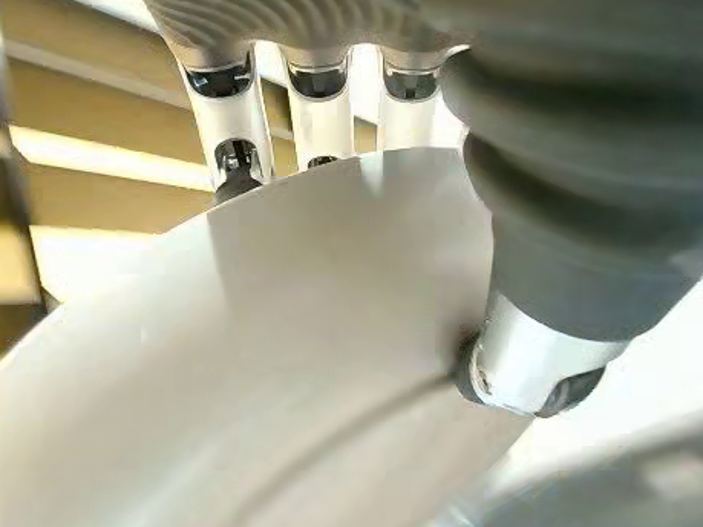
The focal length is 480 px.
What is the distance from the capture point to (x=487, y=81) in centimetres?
6.6

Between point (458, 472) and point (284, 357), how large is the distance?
0.099m

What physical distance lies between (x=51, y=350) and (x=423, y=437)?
0.325 feet

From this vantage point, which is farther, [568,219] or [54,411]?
[54,411]

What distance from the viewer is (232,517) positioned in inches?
4.57

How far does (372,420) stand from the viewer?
0.121 metres

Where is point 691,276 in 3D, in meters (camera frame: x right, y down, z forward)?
(0.053, 0.002, 0.075)

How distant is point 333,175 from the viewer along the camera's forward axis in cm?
11.6

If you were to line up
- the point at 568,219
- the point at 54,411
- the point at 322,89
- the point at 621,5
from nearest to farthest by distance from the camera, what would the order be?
the point at 621,5
the point at 568,219
the point at 54,411
the point at 322,89

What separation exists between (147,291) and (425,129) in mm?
98

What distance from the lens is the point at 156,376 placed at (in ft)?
0.346

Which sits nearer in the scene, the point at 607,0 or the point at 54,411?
the point at 607,0

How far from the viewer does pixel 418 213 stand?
12.3 cm

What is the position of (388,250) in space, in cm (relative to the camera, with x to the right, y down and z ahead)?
(0.9, -0.3, 12.1)

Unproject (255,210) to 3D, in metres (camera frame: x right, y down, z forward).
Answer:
(-0.022, -0.012, 0.110)

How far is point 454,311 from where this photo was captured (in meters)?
0.127

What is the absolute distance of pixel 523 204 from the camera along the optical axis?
75 millimetres

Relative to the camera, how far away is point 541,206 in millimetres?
74

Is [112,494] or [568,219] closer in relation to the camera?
[568,219]

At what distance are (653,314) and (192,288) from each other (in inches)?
3.63

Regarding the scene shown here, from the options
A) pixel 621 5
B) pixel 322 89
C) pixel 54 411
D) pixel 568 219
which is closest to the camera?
pixel 621 5

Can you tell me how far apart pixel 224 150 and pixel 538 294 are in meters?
0.107

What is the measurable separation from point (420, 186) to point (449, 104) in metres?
0.049
